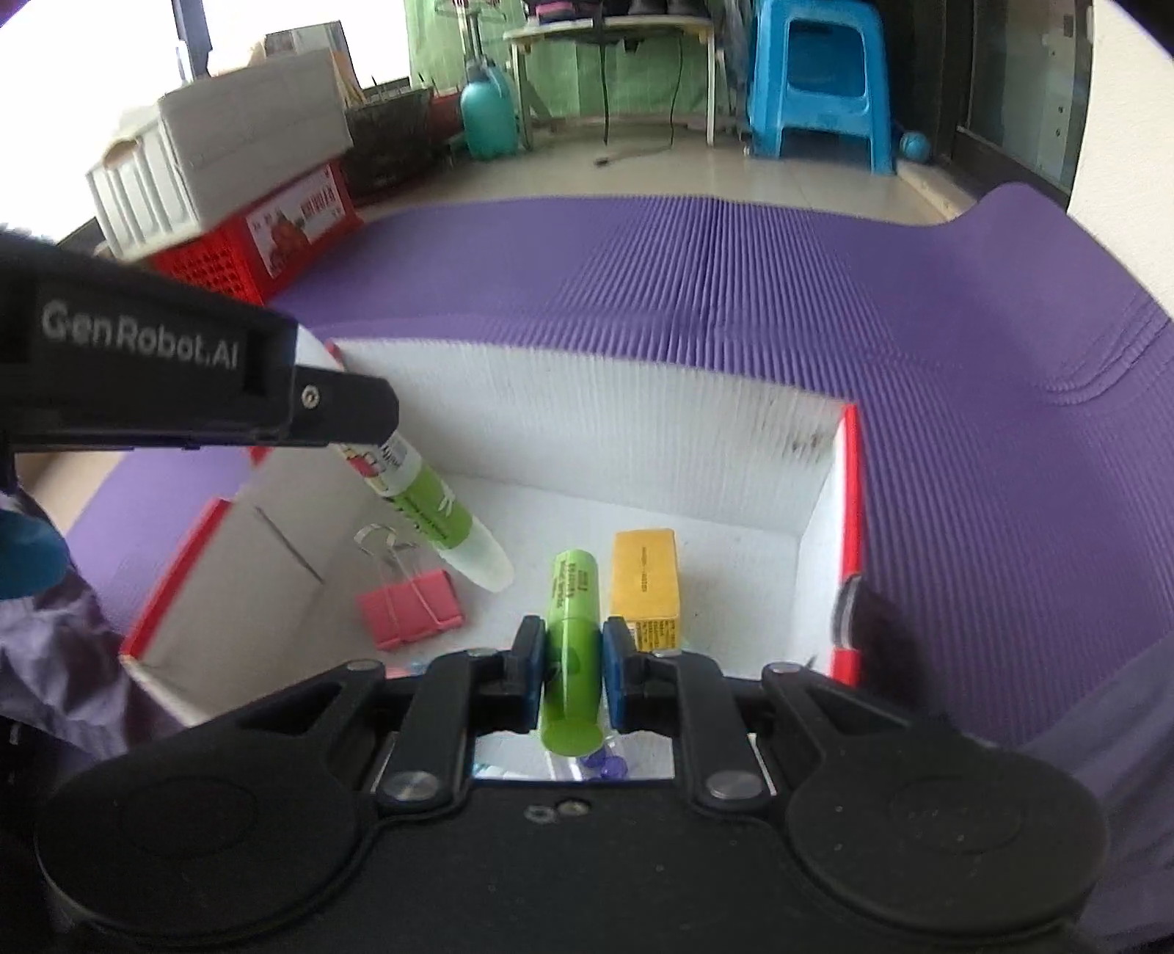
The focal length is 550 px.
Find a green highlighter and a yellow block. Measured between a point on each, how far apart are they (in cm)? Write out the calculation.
Green highlighter: at (569, 645), depth: about 12.4 cm
Yellow block: at (644, 572), depth: about 24.6 cm
Gap in the image plane: about 3.2 cm
Depth gap = 24.6 - 12.4 = 12.2 cm
Straight-line distance = sqrt(gap in the image plane^2 + depth gap^2) = sqrt(3.2^2 + 12.2^2) = 12.6 cm
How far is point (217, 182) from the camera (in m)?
0.543
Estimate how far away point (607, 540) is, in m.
0.311
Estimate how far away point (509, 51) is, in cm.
105.2
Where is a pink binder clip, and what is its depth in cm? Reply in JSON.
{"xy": [412, 606], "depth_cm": 27.8}
